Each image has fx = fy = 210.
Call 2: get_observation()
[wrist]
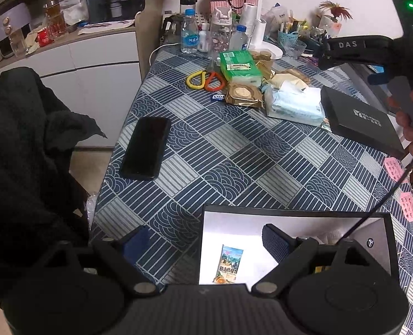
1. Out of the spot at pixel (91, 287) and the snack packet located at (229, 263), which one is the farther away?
snack packet located at (229, 263)
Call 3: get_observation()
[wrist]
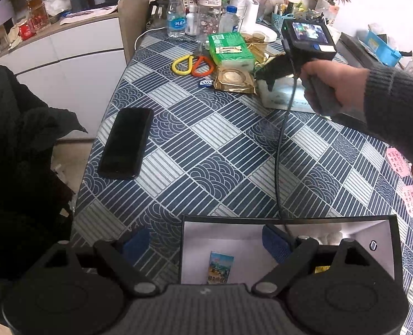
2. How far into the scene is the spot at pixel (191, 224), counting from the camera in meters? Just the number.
0.208
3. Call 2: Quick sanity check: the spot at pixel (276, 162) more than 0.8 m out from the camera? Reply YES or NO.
NO
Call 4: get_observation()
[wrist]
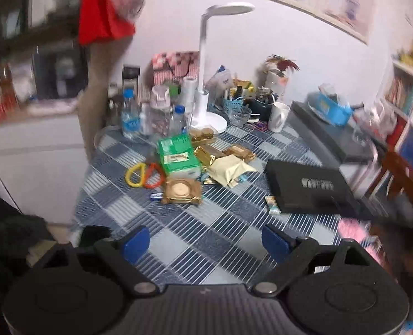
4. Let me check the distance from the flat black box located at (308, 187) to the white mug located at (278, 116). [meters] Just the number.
0.375
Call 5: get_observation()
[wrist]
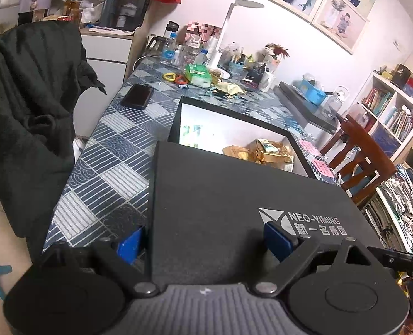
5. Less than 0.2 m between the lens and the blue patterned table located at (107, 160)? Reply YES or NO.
NO
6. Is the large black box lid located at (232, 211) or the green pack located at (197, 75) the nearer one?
large black box lid
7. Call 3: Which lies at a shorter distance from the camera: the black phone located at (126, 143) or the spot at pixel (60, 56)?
black phone located at (126, 143)
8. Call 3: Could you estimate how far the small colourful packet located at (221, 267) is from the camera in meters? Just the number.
0.266
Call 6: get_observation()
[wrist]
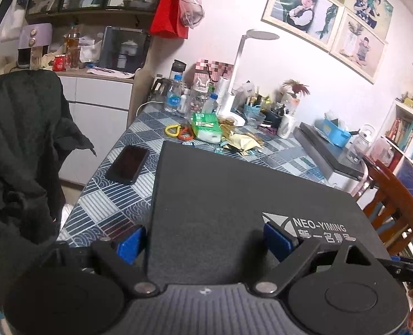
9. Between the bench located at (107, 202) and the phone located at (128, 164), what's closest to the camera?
bench
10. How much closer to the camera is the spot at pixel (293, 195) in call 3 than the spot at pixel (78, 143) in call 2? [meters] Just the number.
0.841
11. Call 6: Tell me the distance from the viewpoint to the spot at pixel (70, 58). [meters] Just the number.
0.805
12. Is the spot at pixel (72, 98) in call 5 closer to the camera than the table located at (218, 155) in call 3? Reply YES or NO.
NO
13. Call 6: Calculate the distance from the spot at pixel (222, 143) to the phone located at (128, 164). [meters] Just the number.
0.373
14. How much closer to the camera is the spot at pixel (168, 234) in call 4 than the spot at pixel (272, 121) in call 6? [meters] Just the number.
0.680
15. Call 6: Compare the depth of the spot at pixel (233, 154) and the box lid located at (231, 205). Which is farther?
spot at pixel (233, 154)
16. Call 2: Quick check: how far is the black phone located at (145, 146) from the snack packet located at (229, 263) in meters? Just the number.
0.273
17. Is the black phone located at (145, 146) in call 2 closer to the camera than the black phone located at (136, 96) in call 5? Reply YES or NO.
YES
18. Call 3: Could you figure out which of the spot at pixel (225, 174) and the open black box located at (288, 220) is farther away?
spot at pixel (225, 174)
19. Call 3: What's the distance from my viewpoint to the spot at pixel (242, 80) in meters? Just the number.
0.446
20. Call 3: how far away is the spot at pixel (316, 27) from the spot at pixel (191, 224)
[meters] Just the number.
0.370
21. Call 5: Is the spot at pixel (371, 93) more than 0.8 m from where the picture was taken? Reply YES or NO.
YES
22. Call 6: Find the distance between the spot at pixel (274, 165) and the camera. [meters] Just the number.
0.782
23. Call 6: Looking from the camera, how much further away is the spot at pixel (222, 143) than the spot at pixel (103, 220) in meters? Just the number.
0.398
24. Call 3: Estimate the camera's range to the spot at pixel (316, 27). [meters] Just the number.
0.260
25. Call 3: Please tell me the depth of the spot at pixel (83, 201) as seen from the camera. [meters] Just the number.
0.307
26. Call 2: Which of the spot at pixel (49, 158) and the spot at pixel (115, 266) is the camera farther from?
spot at pixel (49, 158)
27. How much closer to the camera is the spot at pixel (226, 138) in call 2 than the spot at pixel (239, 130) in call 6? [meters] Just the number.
0.519
